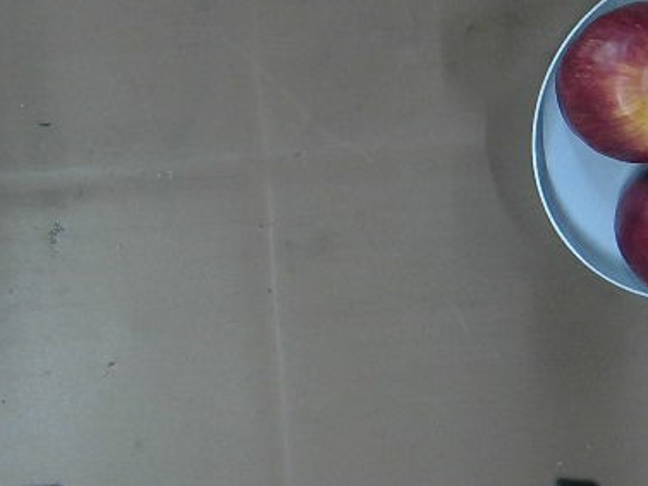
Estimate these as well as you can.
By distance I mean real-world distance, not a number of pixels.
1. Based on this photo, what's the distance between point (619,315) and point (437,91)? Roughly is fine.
7 inches
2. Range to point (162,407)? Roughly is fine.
18 inches
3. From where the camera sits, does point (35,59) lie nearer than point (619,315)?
Yes
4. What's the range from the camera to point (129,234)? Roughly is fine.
17 inches
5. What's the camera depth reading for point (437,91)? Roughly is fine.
18 inches
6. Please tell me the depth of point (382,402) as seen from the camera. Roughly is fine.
19 inches
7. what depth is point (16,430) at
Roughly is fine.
18 inches
